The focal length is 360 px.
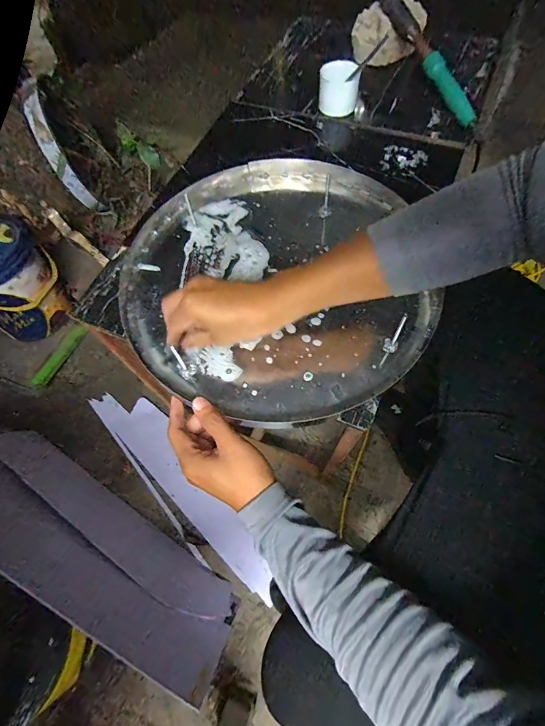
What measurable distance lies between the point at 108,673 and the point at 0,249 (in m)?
0.970

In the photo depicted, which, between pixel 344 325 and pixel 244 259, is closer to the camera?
pixel 344 325

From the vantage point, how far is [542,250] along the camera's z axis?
288mm

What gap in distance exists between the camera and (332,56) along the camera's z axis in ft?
2.603

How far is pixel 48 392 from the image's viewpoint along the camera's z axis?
0.974 metres

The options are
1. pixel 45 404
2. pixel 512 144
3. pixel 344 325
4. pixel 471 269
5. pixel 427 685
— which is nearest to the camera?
pixel 427 685

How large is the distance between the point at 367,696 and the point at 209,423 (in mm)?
257

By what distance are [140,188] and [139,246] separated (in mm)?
872

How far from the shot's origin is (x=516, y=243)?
294 millimetres

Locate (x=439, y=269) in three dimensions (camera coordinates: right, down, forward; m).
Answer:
(0.157, -0.088, 0.334)

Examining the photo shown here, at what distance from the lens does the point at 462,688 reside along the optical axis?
0.262 meters

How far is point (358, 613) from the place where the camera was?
0.980 ft

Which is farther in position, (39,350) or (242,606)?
(39,350)

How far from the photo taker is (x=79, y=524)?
76.1 centimetres

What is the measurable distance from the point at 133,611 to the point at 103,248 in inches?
37.96

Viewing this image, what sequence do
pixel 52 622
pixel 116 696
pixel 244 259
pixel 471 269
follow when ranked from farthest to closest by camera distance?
pixel 116 696 > pixel 52 622 > pixel 244 259 > pixel 471 269

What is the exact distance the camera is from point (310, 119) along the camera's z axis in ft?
1.990

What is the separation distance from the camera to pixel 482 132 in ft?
1.839

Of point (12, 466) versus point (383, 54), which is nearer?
point (383, 54)

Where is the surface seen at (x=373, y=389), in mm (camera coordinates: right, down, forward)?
(113, 30, 400)

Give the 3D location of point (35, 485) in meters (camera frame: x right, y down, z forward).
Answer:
(-0.529, 0.273, 0.795)

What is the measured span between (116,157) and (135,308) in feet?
3.301

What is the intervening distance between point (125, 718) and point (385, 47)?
140.8 centimetres
